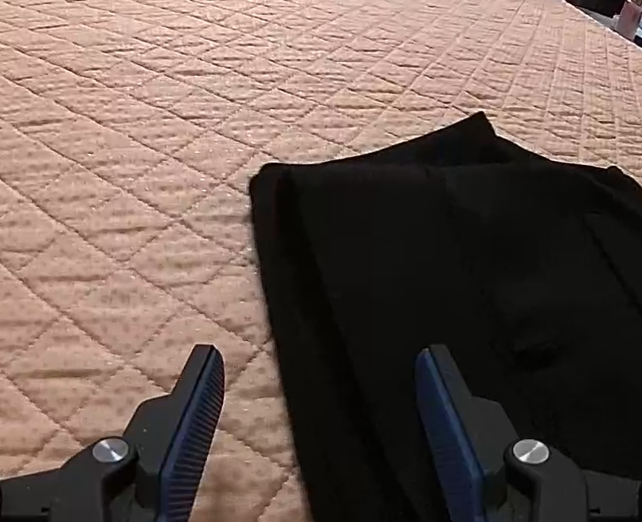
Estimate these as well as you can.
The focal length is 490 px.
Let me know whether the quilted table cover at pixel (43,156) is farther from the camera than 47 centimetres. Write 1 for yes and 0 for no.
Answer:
0
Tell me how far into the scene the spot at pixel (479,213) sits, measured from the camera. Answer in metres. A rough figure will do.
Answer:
Looks like 0.17 metres.
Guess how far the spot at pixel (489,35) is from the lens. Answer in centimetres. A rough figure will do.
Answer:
Roughly 41 centimetres from the viewpoint.
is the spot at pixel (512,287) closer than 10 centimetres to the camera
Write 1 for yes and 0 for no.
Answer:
0
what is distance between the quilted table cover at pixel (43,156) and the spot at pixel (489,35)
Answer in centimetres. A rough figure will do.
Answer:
40 centimetres
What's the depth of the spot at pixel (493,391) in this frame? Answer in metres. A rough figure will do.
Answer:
Approximately 0.13 metres.
